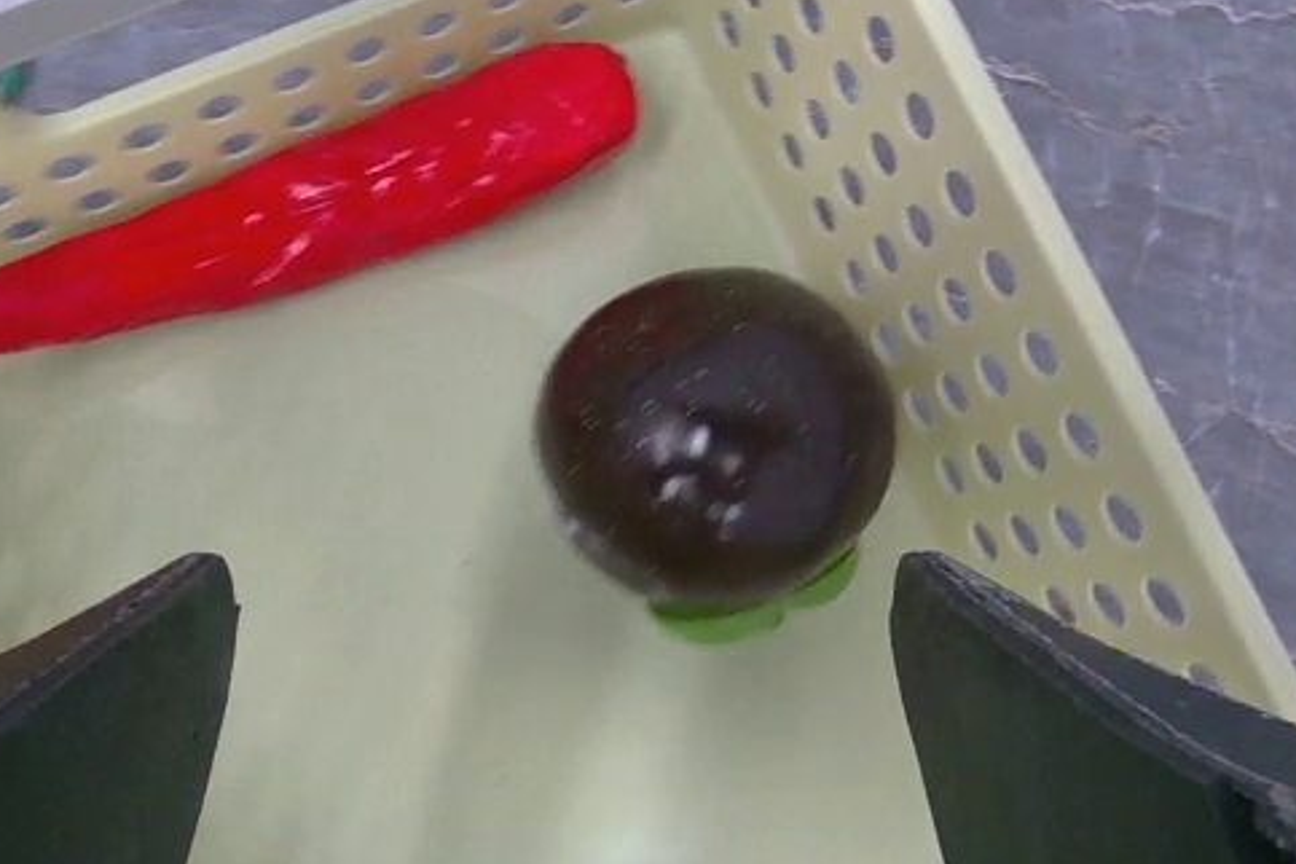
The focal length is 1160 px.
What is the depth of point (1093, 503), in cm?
19.5
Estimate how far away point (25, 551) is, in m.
0.234
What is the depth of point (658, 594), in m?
0.206
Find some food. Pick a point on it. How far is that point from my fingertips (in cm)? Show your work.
Where the fingertips would meet: at (561, 574), depth ≈ 15.0 cm
Food: at (385, 186), depth ≈ 23.3 cm
Forward = object depth − fingertip depth = 23.3 − 15.0 = 8.3 cm
Right of the fingertips ≈ -3.6 cm
Down from the fingertips ≈ -6.8 cm
Distance = √(forward² + right² + down²) = √(8.3² + (-3.6)² + (-6.8)²) = 11.3 cm
